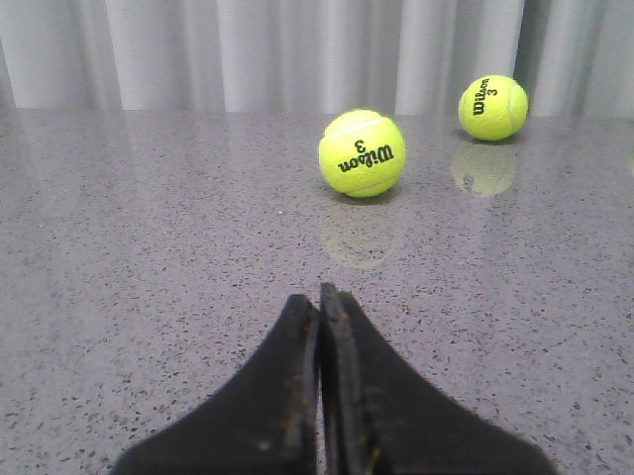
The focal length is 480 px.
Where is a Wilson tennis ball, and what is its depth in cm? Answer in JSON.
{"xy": [362, 145], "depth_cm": 35.1}
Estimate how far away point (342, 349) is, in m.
0.090
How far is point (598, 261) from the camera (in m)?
0.295
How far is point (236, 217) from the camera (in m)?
0.357
